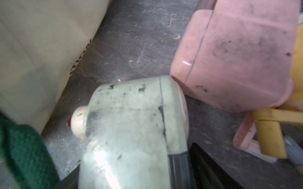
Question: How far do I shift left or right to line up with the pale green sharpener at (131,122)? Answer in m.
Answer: 0.011 m to the left

